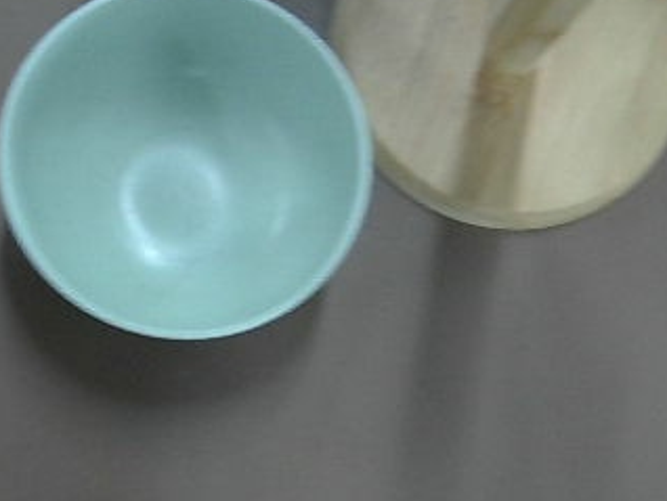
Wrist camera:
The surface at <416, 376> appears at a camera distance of 40.5 cm.
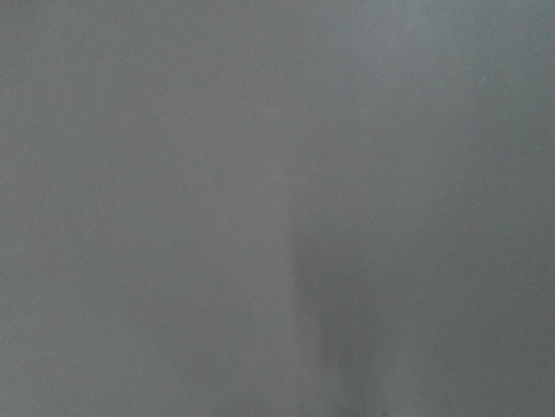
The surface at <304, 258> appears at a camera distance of 19.9 cm.
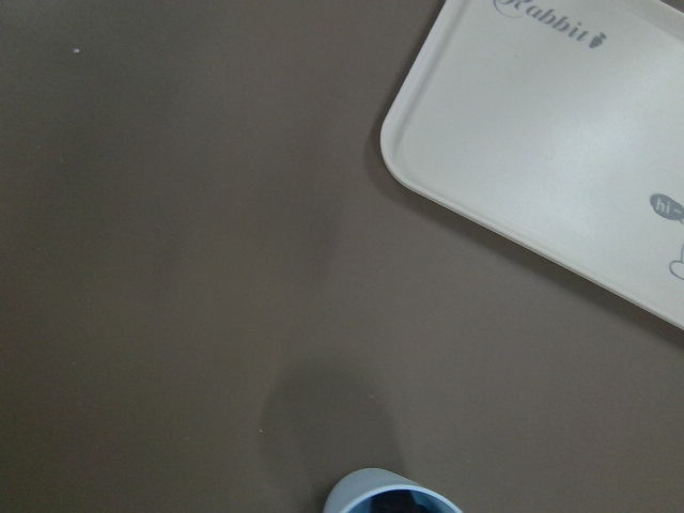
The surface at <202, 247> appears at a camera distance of 31.1 cm.
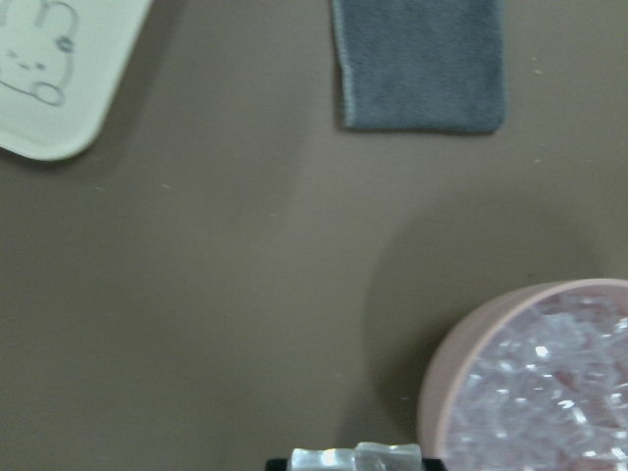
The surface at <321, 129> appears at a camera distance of 32.2 cm.
